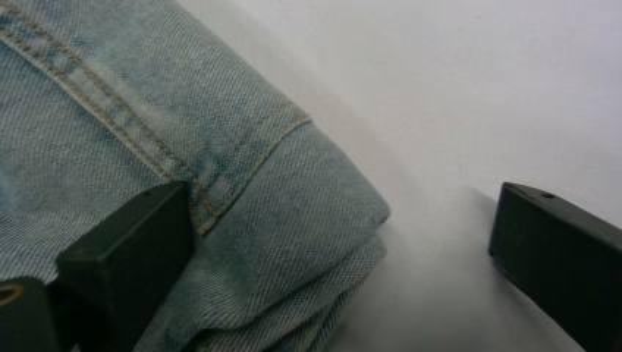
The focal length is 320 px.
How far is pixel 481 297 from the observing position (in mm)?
93

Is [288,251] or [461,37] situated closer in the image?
[288,251]

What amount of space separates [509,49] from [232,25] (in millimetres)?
107

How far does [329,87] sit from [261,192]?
5.9cm

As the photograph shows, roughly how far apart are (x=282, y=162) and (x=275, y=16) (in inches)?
3.24

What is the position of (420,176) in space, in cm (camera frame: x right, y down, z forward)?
(3.6, 0.0, 10.5)

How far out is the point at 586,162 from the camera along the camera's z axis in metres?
0.098

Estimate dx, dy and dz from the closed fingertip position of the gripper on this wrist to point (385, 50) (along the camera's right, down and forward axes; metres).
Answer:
(0.019, -0.053, 0.006)

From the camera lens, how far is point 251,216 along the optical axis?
78 millimetres

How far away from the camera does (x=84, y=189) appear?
0.302 feet

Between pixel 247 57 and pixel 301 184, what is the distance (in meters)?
0.076

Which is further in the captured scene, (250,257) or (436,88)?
(436,88)

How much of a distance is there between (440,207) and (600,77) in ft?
0.222

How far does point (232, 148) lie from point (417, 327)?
0.074 metres

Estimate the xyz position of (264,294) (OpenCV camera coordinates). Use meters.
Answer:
(-0.011, 0.028, 0.075)

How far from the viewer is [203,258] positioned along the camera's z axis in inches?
3.26

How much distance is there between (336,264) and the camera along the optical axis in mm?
76

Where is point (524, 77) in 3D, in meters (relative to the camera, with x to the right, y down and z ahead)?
(0.073, -0.033, 0.107)

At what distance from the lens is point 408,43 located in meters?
0.118

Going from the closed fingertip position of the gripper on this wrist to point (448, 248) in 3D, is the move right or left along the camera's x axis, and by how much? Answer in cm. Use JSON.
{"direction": "right", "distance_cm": 3.4}

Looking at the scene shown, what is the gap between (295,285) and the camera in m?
0.075

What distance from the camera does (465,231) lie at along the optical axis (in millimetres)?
98

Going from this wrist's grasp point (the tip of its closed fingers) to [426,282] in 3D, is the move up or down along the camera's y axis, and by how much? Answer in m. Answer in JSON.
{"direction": "down", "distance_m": 0.026}

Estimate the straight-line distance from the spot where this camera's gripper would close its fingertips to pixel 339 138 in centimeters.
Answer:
2.0
